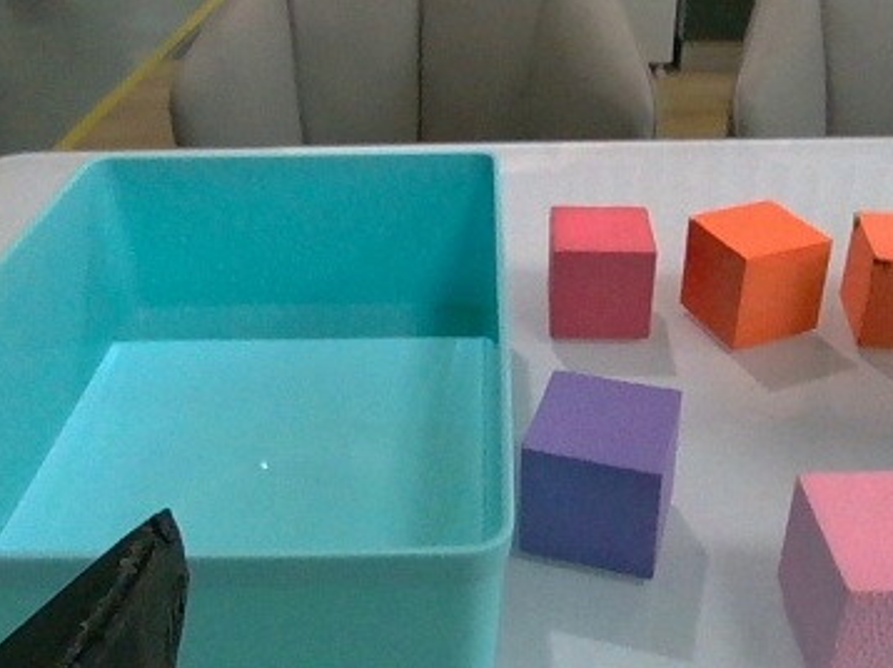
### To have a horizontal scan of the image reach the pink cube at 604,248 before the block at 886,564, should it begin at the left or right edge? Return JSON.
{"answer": "left"}

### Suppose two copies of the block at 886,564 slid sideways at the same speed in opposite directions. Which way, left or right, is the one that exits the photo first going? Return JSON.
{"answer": "right"}

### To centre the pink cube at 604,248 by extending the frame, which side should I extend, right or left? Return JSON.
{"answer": "right"}

